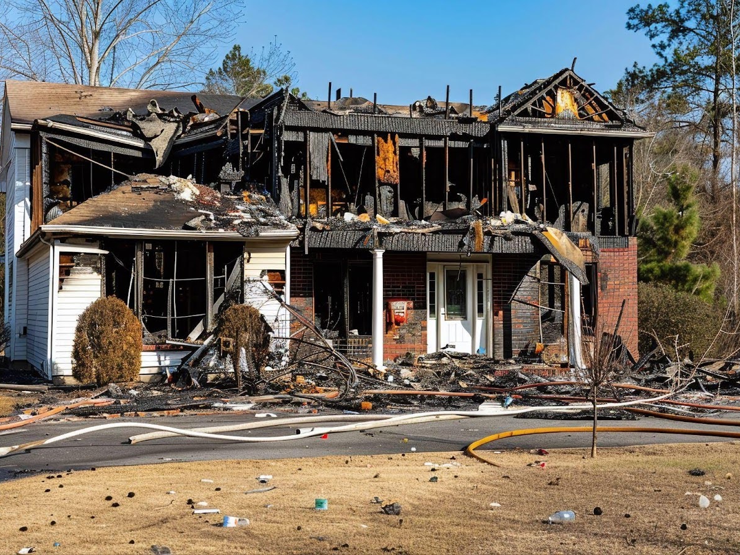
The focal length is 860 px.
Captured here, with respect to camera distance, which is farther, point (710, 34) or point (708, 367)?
point (710, 34)

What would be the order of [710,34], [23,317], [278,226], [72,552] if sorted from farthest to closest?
[710,34], [23,317], [278,226], [72,552]

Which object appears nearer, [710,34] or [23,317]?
[23,317]

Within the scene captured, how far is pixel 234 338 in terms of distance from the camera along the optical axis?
50.3ft

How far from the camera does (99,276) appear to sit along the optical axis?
17261 millimetres

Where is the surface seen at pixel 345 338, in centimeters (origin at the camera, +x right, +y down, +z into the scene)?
(-59, 147, 2057)

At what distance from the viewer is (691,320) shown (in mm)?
23459

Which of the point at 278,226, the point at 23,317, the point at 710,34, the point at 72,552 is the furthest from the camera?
the point at 710,34

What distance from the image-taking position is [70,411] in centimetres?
1251

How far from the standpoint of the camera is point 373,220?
68.5 feet

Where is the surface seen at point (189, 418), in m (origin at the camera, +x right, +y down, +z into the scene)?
(-2.56, 1.99, 12.05)

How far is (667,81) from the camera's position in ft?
130

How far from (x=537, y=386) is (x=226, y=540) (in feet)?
34.6

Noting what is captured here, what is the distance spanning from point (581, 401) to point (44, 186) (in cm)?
1477

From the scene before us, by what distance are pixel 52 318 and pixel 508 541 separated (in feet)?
45.1

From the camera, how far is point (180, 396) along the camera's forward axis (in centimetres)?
1433

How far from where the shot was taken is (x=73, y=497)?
21.1 ft

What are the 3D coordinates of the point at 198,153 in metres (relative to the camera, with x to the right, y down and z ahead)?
(-4.47, -3.23, 22.29)

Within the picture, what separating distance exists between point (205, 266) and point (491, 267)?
754 centimetres

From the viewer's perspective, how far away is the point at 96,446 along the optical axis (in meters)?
9.51

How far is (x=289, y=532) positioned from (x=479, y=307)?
1686 cm

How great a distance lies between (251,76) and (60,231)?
28.9 metres
